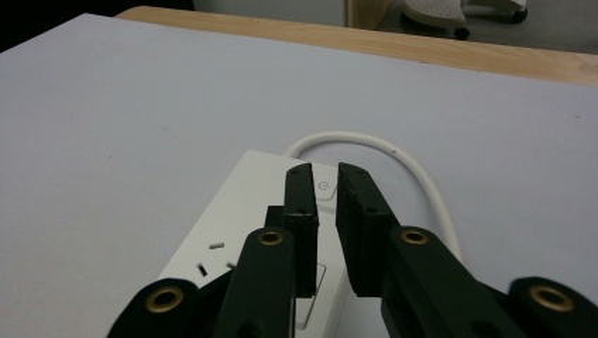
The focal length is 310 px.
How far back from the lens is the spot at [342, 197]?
Approximately 0.094 metres.
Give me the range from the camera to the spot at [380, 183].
It's roughly 0.201 metres from the lens.
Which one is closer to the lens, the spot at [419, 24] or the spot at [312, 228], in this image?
The spot at [312, 228], it seems.
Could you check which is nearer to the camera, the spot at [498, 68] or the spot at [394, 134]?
The spot at [394, 134].
